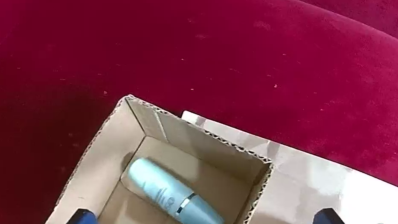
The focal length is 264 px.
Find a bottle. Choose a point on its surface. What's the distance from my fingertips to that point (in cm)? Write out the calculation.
Where the fingertips would meet: pixel (210, 205), depth ≈ 12.9 cm
Bottle: pixel (175, 198), depth ≈ 19.0 cm
Forward = object depth - fingertip depth = 19.0 - 12.9 = 6.1 cm
Right of the fingertips ≈ -2.6 cm
Down from the fingertips ≈ 1.1 cm
Straight-line distance = sqrt(forward^2 + right^2 + down^2) = sqrt(6.1^2 + (-2.6)^2 + 1.1^2) = 6.7 cm
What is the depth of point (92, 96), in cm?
26.8
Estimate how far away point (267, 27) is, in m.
0.289
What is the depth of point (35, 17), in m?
0.354
